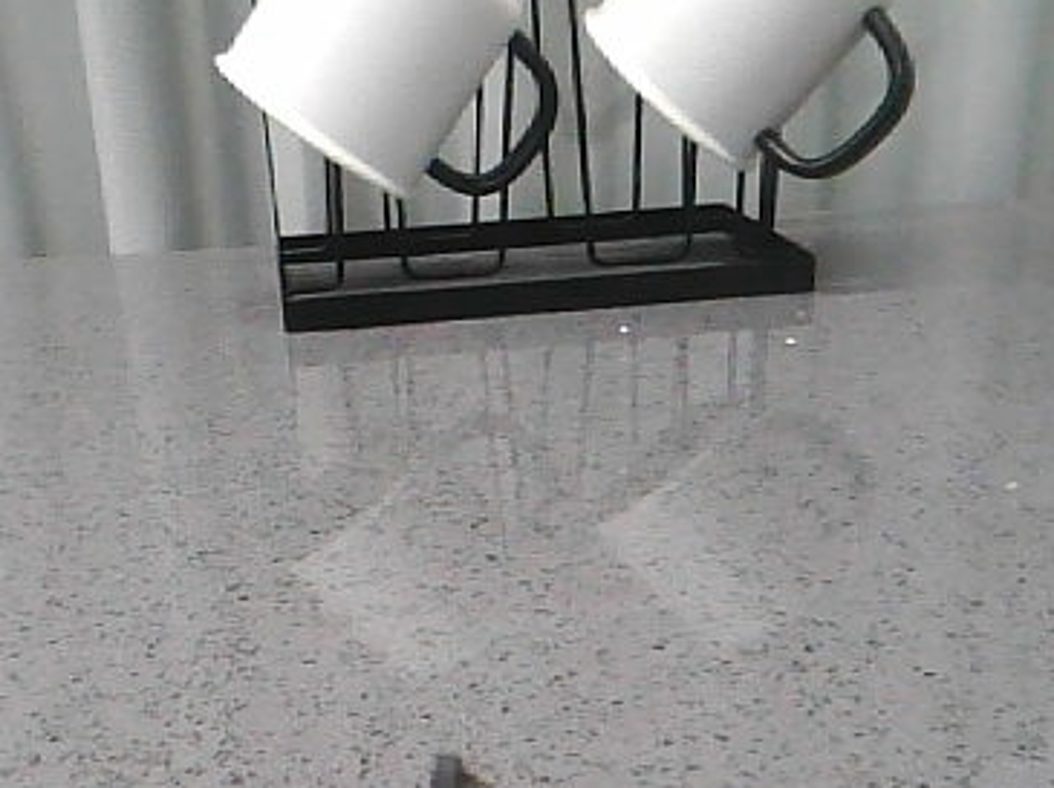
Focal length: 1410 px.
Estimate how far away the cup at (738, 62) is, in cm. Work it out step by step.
Physical size ≈ 11.1 cm
Endpoints: (610, 62), (911, 62)
Size in pixels = 911 - 610 = 301 px
Depth = focal length * physical size / size in pixels = 1410 * 11.1 / 301 = 52.0 cm
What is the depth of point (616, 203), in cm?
76.5
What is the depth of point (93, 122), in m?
0.739
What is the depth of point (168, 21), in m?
0.720
